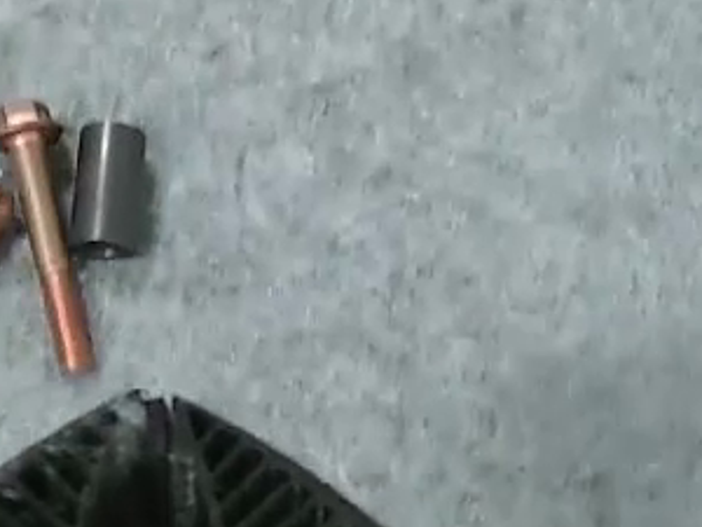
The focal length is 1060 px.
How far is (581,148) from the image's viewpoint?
1.058ft

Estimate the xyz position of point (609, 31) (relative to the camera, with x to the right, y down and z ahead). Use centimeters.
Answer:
(7.7, -7.0, 33.3)

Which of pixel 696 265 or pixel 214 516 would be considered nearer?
pixel 214 516

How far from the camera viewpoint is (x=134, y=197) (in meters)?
0.281

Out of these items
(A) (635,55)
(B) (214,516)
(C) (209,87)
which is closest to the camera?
(B) (214,516)

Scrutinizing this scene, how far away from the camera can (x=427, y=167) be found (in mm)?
309

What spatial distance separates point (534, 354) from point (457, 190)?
0.051 metres

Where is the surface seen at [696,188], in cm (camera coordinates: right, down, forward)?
(10.1, -2.2, 32.8)

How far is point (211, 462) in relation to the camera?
12.1 centimetres

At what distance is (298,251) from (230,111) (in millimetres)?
44

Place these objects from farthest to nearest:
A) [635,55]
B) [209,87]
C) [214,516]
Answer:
[635,55] > [209,87] > [214,516]

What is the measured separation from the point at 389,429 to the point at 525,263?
0.206 feet

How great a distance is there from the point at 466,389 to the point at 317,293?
0.161 ft

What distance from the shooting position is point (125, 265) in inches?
11.05

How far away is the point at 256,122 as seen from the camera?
299 millimetres

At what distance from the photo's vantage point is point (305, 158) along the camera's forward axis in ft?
0.984

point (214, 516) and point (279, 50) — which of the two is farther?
point (279, 50)

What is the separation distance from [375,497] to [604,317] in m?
0.085

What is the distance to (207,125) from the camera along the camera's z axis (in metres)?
0.295

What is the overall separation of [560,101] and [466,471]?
113 millimetres

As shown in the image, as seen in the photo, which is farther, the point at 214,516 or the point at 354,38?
the point at 354,38

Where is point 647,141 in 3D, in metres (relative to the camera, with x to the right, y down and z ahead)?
(0.087, -0.036, 0.328)

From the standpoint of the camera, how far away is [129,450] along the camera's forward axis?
0.117 metres
